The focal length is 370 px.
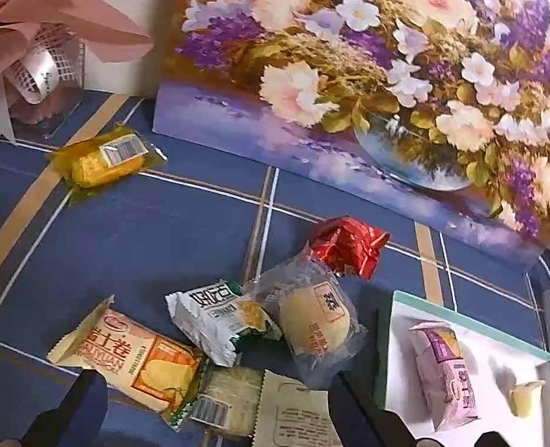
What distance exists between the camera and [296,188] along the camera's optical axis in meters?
0.423

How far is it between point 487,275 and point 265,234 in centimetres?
32.6

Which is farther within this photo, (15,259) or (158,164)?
(158,164)

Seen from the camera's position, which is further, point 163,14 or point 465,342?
point 163,14

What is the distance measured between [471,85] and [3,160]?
0.535 metres

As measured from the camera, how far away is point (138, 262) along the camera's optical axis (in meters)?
0.294

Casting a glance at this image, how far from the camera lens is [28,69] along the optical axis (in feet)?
0.824

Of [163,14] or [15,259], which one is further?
[163,14]

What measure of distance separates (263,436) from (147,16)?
0.470 m

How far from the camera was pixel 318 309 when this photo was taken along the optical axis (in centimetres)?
25.9

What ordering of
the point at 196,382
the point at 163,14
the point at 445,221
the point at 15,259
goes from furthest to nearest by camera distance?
the point at 445,221 → the point at 163,14 → the point at 15,259 → the point at 196,382

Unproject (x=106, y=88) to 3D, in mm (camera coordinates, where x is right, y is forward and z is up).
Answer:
(-230, 459, 202)

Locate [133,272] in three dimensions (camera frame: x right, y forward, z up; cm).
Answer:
(-11.7, 28.6, -4.0)

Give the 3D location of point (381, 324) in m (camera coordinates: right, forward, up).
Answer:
(0.100, 0.315, -0.088)

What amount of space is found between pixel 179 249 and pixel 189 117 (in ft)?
0.574

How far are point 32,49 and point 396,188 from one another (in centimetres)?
42.4

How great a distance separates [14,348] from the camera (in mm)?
207

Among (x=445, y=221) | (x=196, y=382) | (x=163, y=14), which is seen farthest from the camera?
(x=445, y=221)

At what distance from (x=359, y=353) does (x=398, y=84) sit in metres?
0.281

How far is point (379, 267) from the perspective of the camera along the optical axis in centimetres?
38.1

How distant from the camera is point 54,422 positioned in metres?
0.068

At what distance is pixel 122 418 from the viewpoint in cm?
20.5

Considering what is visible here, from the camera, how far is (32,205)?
296 millimetres
